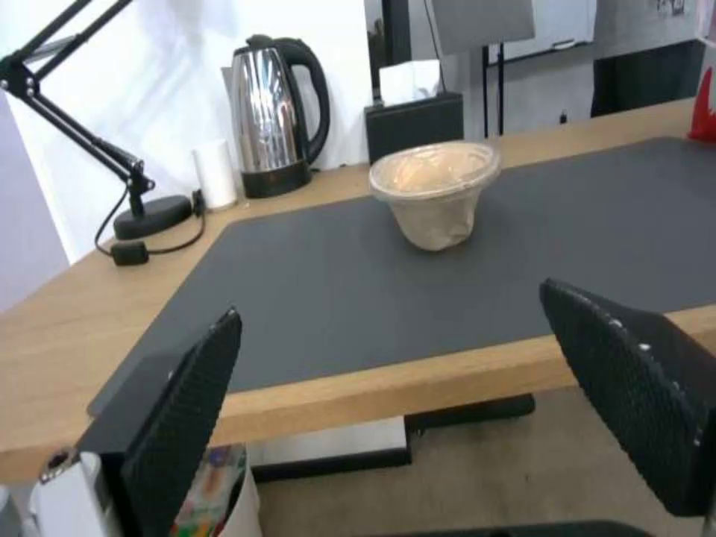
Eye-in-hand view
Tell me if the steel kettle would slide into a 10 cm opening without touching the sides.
no

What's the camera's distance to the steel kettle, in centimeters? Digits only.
72.7

